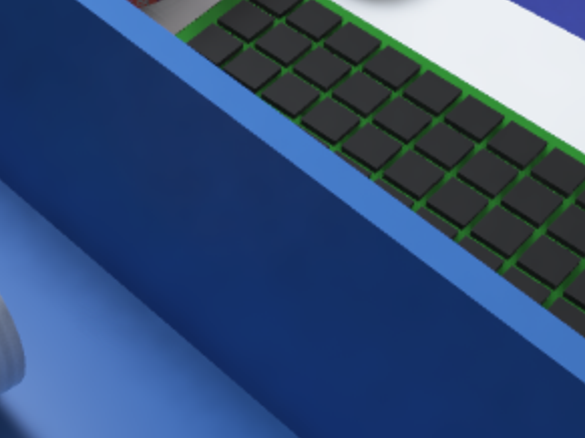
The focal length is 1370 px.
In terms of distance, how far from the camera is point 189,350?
1.501 ft

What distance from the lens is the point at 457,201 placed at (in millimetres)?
493

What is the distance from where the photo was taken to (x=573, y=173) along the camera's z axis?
50.7cm

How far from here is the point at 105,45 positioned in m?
0.39
